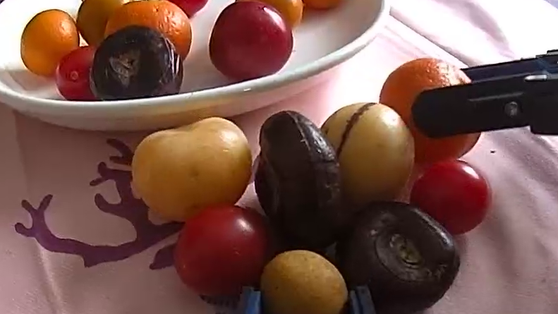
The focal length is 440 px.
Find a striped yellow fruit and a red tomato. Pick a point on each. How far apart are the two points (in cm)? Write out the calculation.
Striped yellow fruit: pixel (370, 154), depth ≈ 14.3 cm
Red tomato: pixel (219, 249), depth ≈ 12.4 cm
Offset across the image ≈ 5.5 cm
Depth offset = 14.3 - 12.4 = 1.9 cm
Straight-line distance = sqrt(offset across the image^2 + depth offset^2) = sqrt(5.5^2 + 1.9^2) = 5.8 cm
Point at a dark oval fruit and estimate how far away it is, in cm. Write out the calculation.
Pixel: (299, 178)
Opposite edges: (256, 193), (341, 173)
Size in pixels = sqrt((341 - 256)^2 + (193 - 173)^2) = 87 px
Physical size ≈ 2.8 cm
Distance = focal length * physical size / size in pixels = 440 * 2.8 / 87 = 14.2 cm
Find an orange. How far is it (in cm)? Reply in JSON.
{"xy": [422, 87], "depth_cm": 16.4}
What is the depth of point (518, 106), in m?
0.13
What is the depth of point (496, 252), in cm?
16.0
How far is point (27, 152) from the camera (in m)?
0.18
